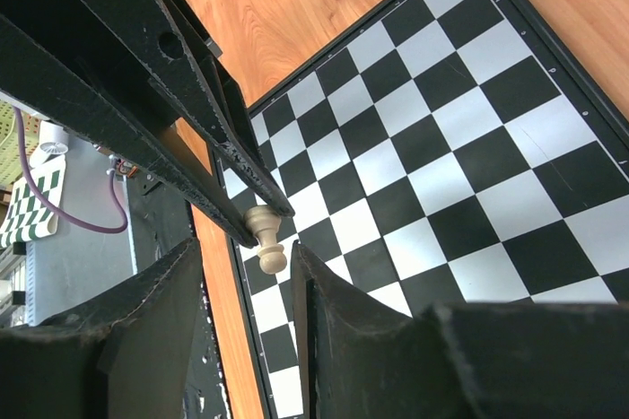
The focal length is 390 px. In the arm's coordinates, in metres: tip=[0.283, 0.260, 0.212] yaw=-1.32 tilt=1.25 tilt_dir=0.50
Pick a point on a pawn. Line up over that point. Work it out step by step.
Pawn: pixel (262, 219)
Going straight down, the gripper lands at: (401, 279)
Gap right in the picture ≈ 0.004 m
Gap up in the picture ≈ 0.012 m
Picture right, in the arm's axes = (cos(yaw), sin(yaw)) = (cos(-1.32), sin(-1.32)) = (0.248, -0.969)
Picture up, in the arm's axes = (-sin(yaw), cos(yaw)) = (0.969, 0.248)
Move = gap right · picture right + gap up · picture up = 0.004 · (0.248, -0.969) + 0.012 · (0.969, 0.248) = (0.013, -0.001) m
New position = tip + move = (0.283, 0.260) + (0.013, -0.001) = (0.296, 0.259) m
Length of the move = √(0.013² + (-0.001)²) = 0.013 m
Already lined up (within 0.02 m)? 0.013 < 0.02, so yes
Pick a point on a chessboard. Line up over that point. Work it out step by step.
Chessboard: pixel (452, 163)
Going straight down, the gripper lands at: (401, 279)
Gap right in the picture ≈ 0.046 m
Gap up in the picture ≈ 0.078 m
Picture right, in the arm's axes = (cos(yaw), sin(yaw)) = (cos(-1.32), sin(-1.32)) = (0.248, -0.969)
Picture up, in the arm's axes = (-sin(yaw), cos(yaw)) = (0.969, 0.248)
Move = gap right · picture right + gap up · picture up = 0.046 · (0.248, -0.969) + 0.078 · (0.969, 0.248) = (0.087, -0.025) m
New position = tip + move = (0.283, 0.260) + (0.087, -0.025) = (0.370, 0.235) m
Length of the move = √(0.087² + (-0.025)²) = 0.091 m
Already lined up (within 0.02 m)? 0.091 ≥ 0.02, so no
